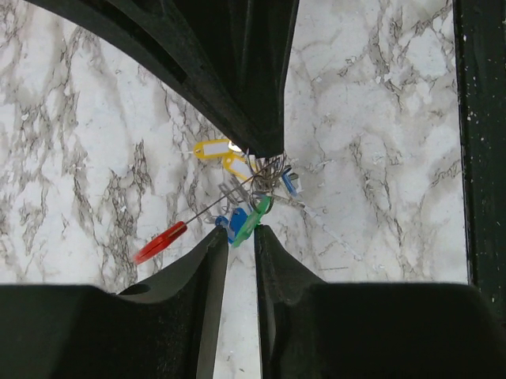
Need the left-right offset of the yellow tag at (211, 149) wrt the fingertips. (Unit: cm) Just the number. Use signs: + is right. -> -4.4
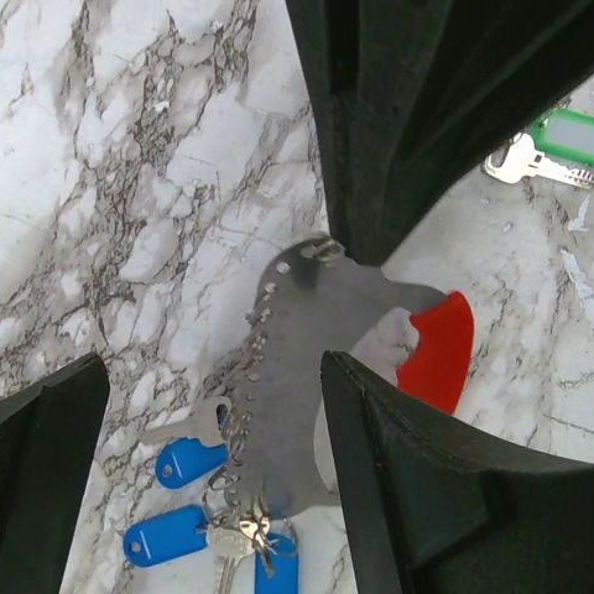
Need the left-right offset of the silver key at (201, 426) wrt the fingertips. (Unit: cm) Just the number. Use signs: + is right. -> -1.1
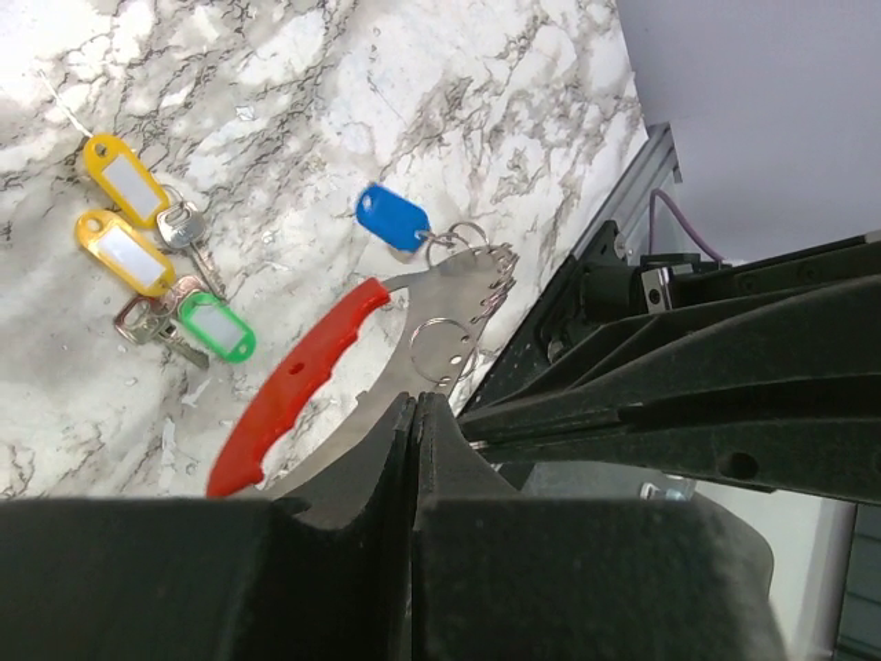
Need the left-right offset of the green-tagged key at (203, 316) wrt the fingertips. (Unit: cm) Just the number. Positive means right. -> -12.1
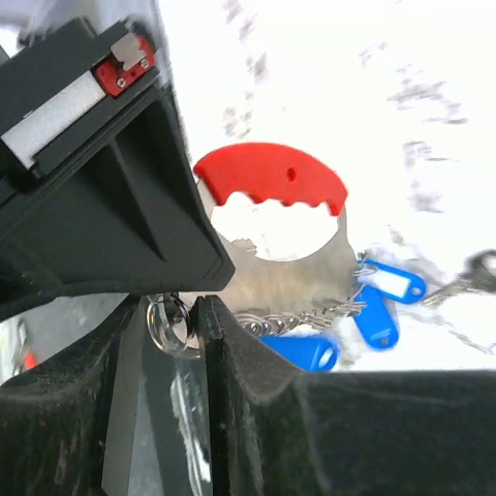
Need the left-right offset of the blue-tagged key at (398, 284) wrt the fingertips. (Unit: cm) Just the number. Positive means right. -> 14.5
